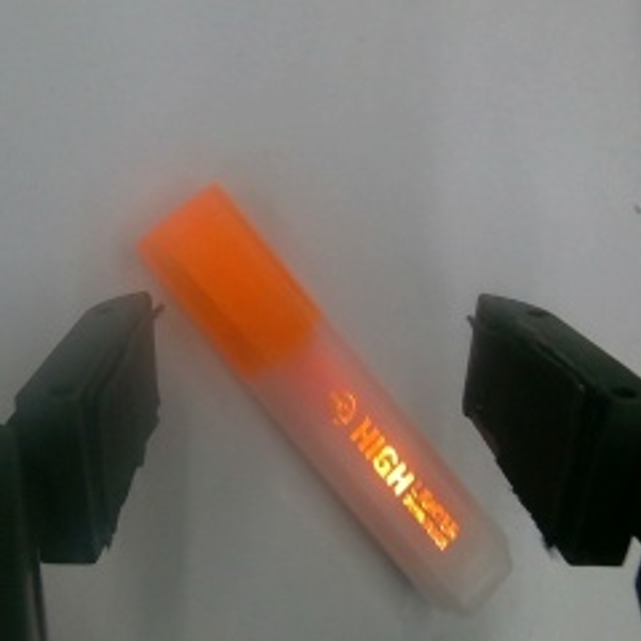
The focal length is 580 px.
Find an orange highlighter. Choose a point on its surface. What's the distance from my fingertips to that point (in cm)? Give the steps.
Where the fingertips would meet: pixel (312, 354), depth ~ 11.2 cm
Orange highlighter: pixel (217, 268), depth ~ 12.7 cm
Ahead = object depth - fingertip depth = 12.7 - 11.2 = 1.5 cm
Right of the fingertips ~ -1.9 cm
Down from the fingertips ~ -1.8 cm
Total distance = sqrt(ahead**2 + right**2 + down**2) = sqrt(1.5**2 + (-1.9)**2 + (-1.8)**2) = 3.0 cm
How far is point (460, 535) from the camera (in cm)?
13.9
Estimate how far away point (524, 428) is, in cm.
8.6
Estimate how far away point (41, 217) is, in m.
0.131
